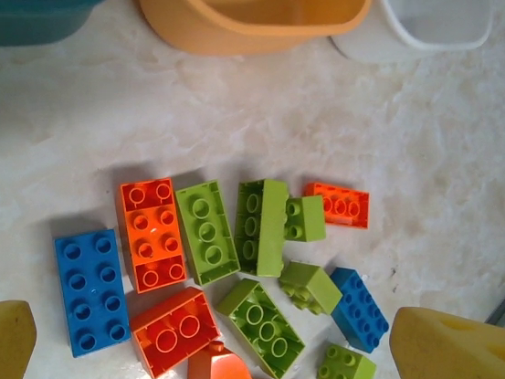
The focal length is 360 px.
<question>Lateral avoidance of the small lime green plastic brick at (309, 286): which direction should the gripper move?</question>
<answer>left</answer>
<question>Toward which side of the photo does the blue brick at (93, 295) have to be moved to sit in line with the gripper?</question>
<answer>right</answer>
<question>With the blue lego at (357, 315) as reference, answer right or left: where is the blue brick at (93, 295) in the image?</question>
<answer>left</answer>
